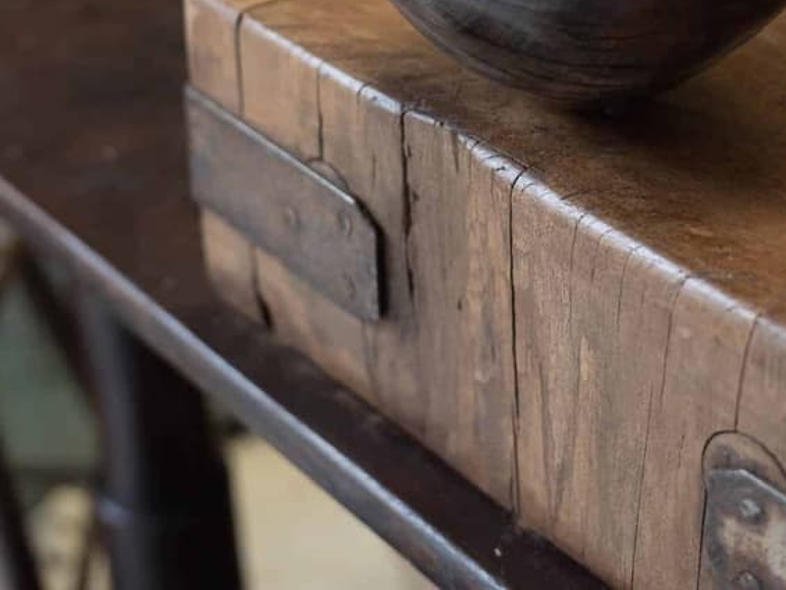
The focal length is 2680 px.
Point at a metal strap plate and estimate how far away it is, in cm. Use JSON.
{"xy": [285, 208], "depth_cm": 131.7}
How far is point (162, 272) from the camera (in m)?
1.44
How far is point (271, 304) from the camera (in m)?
1.37
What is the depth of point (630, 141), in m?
1.19
